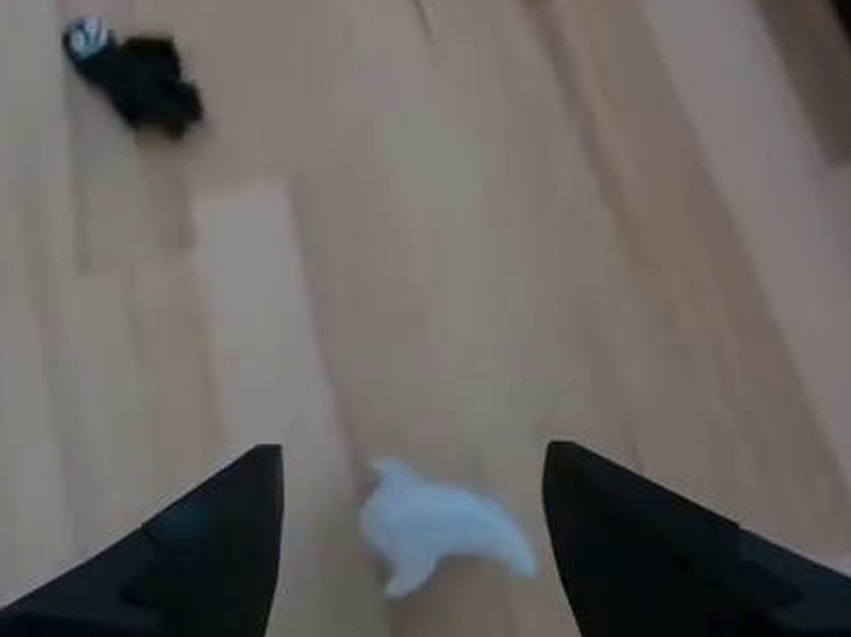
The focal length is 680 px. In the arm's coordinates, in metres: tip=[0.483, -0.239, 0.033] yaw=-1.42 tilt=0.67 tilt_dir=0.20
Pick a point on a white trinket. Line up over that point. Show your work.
White trinket: at (443, 534)
Going straight down, the gripper lands at: (404, 488)
Offset right in the image ~ 0.007 m
Offset up in the image ~ -0.009 m
Image right, in the arm's axes = (cos(yaw), sin(yaw)) = (cos(-1.42), sin(-1.42)) = (0.150, -0.989)
Image up, in the arm's axes = (-sin(yaw), cos(yaw)) = (0.989, 0.150)
Move = offset right * image right + offset up * image up = 0.007 * (0.150, -0.989) + (-0.009) * (0.989, 0.150) = (-0.008, -0.008) m
Target = tip + move = (0.483, -0.239) + (-0.008, -0.008) = (0.475, -0.247) m
Distance to move = sqrt((-0.008)**2 + (-0.008)**2) = 0.011 m
Lined up already (within 0.02 m)? 0.011 < 0.02, so yes
